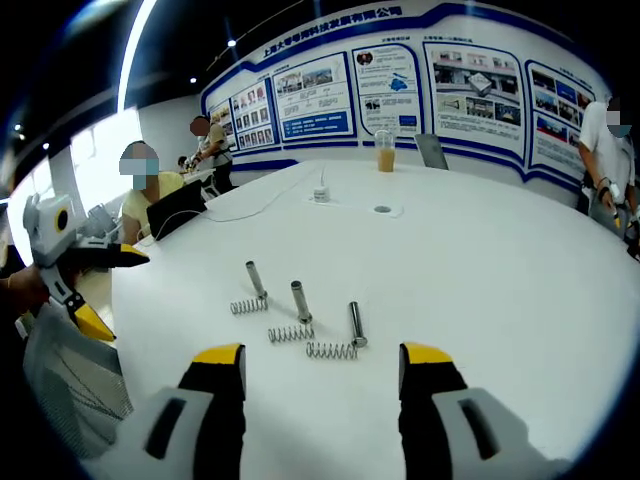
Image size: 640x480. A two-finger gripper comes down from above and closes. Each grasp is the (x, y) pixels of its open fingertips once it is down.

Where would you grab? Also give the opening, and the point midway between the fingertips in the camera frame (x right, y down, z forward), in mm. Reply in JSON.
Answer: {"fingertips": [[342, 327], [370, 322]], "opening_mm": 32, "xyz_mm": [36, 87, 222]}

